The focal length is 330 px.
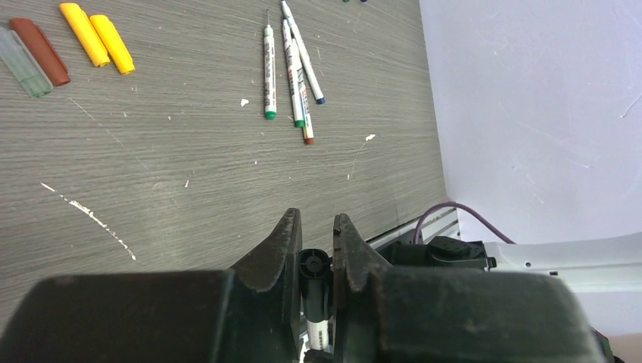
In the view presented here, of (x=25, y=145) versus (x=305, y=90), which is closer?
(x=25, y=145)

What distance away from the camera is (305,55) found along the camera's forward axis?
0.398 metres

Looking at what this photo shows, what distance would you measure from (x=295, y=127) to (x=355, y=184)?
0.429 ft

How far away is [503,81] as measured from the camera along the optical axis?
2.103 feet

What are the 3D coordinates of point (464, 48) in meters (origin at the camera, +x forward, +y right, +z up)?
(0.680, 0.301, 0.283)

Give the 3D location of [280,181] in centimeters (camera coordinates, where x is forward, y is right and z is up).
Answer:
(36.4, -4.5, 0.3)

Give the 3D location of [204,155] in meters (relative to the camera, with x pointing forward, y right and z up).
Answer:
(0.298, -0.106, 0.026)

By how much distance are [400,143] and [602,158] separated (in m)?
0.350

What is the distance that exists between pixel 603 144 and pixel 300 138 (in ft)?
1.767

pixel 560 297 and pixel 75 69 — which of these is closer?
pixel 560 297

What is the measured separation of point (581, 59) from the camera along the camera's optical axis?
56.1 cm

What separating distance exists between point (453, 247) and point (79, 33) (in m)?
0.443

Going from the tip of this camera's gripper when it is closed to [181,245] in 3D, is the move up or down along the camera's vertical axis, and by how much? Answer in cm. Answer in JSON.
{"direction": "down", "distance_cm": 3.4}

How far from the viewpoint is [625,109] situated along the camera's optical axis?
0.533 meters

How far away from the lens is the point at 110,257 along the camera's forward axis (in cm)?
23.5

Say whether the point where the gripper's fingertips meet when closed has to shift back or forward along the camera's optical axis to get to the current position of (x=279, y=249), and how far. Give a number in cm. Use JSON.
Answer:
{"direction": "back", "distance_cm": 5.1}

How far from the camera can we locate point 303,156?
15.55 inches

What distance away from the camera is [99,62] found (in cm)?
23.4

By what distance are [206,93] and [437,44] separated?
1.929 feet

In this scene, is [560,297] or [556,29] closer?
[560,297]

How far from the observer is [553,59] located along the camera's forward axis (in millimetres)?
585

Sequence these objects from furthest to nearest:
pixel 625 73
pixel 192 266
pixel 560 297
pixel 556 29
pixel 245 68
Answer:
pixel 556 29, pixel 625 73, pixel 245 68, pixel 192 266, pixel 560 297

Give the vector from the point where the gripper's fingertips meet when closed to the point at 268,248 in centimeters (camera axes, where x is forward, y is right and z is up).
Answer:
(-4.8, -1.4, -0.2)

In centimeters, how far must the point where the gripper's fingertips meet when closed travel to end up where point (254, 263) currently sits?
6.3

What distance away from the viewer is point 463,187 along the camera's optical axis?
28.53 inches

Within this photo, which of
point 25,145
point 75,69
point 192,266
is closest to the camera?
point 25,145

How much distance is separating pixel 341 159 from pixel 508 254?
0.791 ft
